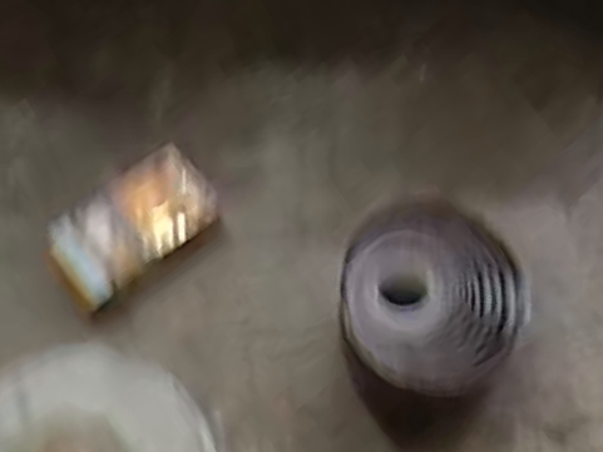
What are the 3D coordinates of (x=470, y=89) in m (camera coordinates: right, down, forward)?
(0.118, -0.095, 0.627)

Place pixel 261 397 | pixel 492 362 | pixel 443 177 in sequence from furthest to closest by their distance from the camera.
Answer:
pixel 443 177 → pixel 261 397 → pixel 492 362

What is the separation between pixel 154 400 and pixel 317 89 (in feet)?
0.846

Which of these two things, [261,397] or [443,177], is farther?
[443,177]

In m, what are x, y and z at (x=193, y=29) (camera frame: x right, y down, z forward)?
(-0.080, -0.147, 0.673)

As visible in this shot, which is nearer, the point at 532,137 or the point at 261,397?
the point at 261,397

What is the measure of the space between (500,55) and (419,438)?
26.9 centimetres

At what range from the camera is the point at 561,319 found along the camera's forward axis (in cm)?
56.4

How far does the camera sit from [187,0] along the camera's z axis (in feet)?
2.189

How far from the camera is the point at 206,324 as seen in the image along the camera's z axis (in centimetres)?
57.5

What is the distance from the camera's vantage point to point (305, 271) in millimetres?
588

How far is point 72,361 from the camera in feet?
1.724

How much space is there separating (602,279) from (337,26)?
0.837ft

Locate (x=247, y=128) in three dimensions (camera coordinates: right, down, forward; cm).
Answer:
(-3.8, -6.9, 63.3)

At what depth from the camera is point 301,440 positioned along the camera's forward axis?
545mm

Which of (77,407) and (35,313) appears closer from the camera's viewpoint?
(77,407)

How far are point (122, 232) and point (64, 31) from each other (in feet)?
0.622

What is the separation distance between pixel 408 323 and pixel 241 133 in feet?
0.653

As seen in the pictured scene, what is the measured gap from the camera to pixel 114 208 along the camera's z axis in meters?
0.585

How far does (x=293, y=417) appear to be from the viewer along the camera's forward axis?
0.552m

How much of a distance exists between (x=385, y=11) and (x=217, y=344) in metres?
0.263

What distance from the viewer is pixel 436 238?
52.9cm

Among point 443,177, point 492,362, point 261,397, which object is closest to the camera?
point 492,362
